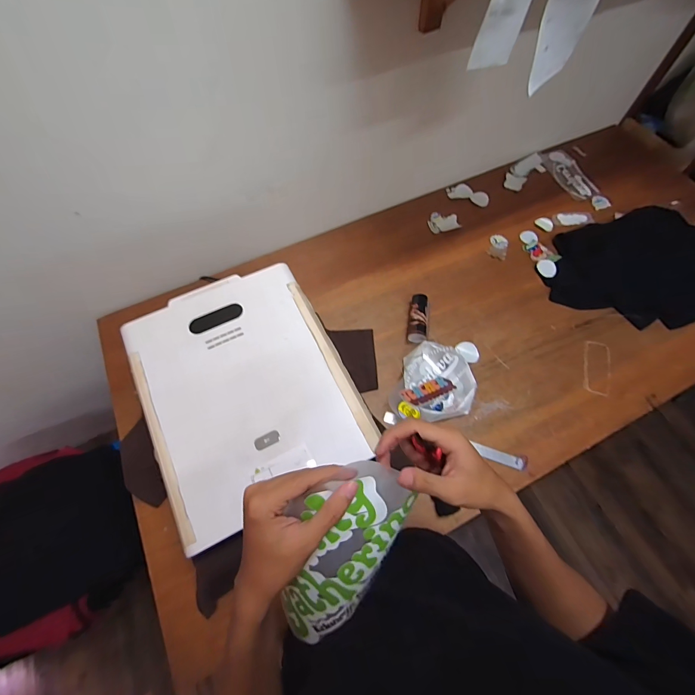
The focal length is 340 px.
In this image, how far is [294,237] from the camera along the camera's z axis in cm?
113.6

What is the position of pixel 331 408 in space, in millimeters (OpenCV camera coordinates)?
(-32, 125, 679)

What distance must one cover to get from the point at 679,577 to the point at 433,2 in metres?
2.190

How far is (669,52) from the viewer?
45.92 inches

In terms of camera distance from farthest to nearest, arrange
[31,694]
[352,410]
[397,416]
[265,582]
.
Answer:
[31,694]
[397,416]
[352,410]
[265,582]

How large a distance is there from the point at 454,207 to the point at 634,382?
0.769 metres

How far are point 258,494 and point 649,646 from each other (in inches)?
14.26

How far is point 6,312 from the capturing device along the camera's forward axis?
138.6 centimetres

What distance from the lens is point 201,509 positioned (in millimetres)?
594

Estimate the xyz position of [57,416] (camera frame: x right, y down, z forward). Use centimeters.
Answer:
(-147.6, 35.2, 167.1)

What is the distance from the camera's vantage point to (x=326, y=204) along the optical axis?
1085 mm

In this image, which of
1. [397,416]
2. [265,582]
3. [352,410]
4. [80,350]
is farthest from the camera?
[80,350]

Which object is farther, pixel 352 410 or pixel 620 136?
pixel 620 136

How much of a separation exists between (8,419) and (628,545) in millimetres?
2794

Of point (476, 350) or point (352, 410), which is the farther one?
point (476, 350)

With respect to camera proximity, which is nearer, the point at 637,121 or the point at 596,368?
the point at 596,368

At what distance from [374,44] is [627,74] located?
3.440 feet

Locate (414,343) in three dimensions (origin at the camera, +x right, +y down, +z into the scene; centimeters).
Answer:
(18.3, -1.0, 92.8)

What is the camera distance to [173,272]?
1.086 metres

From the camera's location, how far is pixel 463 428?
836 mm

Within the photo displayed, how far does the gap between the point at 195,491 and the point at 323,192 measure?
0.894 m

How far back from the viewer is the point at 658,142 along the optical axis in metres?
1.236

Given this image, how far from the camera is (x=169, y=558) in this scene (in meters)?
0.711
